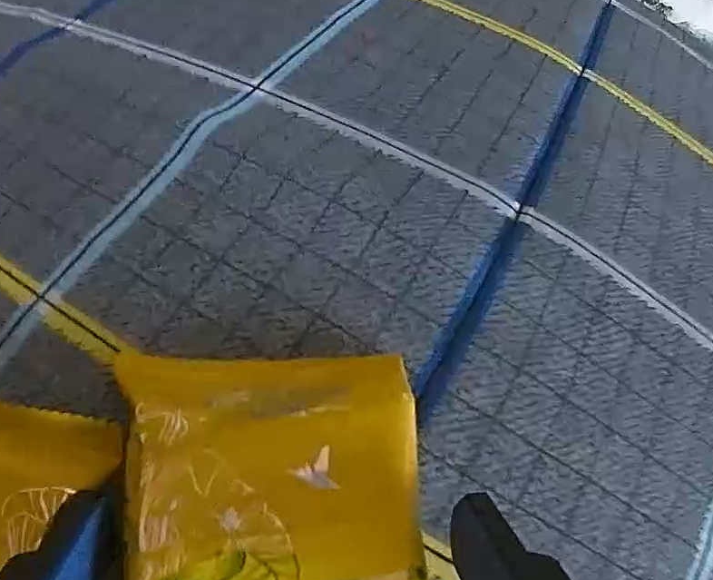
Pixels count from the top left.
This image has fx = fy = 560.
which one is more distant the spot at x=17, y=408 or the spot at x=678, y=186
Tell me briefly.
The spot at x=678, y=186 is the farther one.
From the camera, how far is the yellow snack packet at pixel x=283, y=536 in mm? A rough figure will do. Tell me briefly.
97 millimetres, roughly.
camera to the spot at x=592, y=249 distance pls
Answer in mm. A rough figure will do. Tell me briefly.
It's 178 millimetres away.
What's the z-distance of the spot at x=258, y=515 from the camera in mm? A rough figure will do. Tell me briefly.
The depth is 99 millimetres.
Distance from the spot at x=388, y=555 to the yellow snack packet at pixel x=283, y=536 in mm? A rough figure will do. Tell me briefly.
Roughly 21 millimetres in a straight line.
How far from the camera would you say the spot at x=388, y=555 is in mm? A rough figure will do. Tell me briefly.
Close to 97 millimetres.
distance camera the spot at x=297, y=569
Answer in mm. A rough figure will do. Tell me briefly.
Around 93 millimetres.
